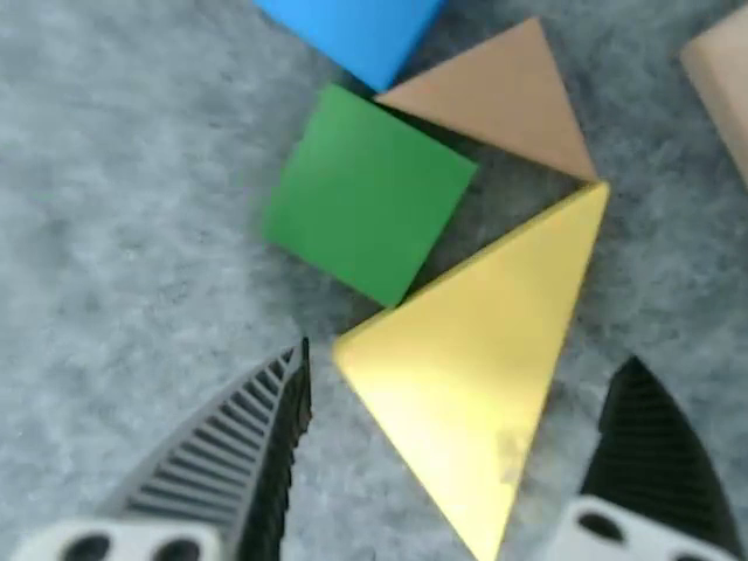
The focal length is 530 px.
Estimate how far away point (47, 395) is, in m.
0.140
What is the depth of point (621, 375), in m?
0.104
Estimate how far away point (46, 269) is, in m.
0.132
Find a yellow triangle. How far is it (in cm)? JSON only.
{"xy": [479, 387], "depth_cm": 11.7}
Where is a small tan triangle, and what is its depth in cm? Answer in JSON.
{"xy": [503, 105], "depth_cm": 10.4}
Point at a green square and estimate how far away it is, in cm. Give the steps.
Location: (368, 193)
Endpoints: (319, 268), (405, 121)
Size in the image = √((405 - 319)² + (268 - 121)²) = 170 px
Physical size ≈ 3.5 cm
Depth = focal length × physical size / size in the image = 530 × 3.5 / 170 = 10.9 cm
